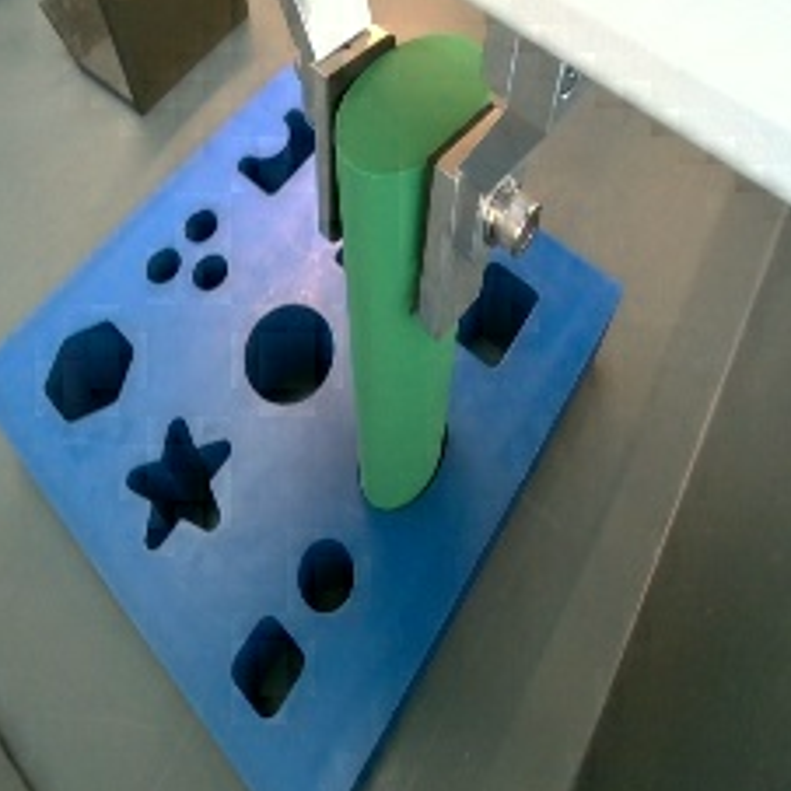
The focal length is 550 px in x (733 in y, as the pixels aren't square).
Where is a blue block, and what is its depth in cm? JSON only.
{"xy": [299, 687], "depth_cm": 19.8}
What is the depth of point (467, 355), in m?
0.253
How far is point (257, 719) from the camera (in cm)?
19.4
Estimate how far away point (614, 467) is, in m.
0.278
